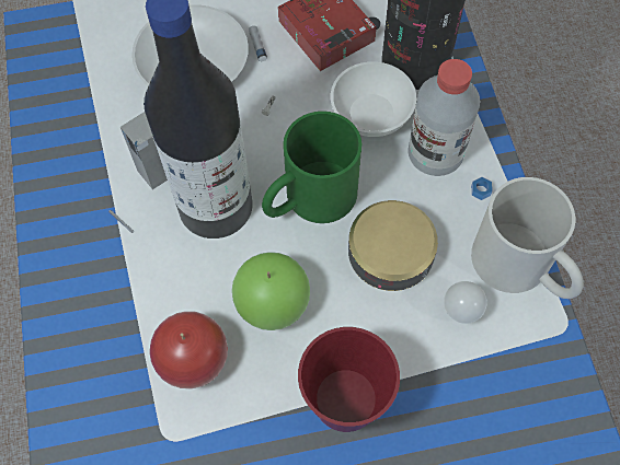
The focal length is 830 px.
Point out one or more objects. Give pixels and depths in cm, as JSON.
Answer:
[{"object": "can", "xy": [392, 245], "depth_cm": 79.0}, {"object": "box", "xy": [326, 24], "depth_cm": 91.7}, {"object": "battery", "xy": [257, 43], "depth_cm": 92.6}, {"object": "ball", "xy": [465, 302], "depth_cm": 76.1}]

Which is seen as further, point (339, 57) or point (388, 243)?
point (339, 57)

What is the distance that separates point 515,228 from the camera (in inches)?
32.73

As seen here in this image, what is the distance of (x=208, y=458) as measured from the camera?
74.0 cm

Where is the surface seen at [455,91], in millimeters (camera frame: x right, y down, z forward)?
(131, -127, 753)

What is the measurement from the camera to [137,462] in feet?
2.426

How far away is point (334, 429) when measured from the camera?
743mm

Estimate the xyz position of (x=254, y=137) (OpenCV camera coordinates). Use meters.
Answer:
(-0.059, -0.101, 0.885)

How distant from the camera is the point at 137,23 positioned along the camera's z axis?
953 mm

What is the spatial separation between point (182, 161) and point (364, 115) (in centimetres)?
26.2

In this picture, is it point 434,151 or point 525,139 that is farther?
point 525,139

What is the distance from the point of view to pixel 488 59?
5.527 ft

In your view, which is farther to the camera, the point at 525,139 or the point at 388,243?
the point at 525,139

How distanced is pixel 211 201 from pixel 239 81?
20.7 cm

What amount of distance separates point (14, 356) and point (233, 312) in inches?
30.36

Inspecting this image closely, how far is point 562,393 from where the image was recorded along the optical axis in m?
0.763

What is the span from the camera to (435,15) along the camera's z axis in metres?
0.802

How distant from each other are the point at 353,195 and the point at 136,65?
281 mm
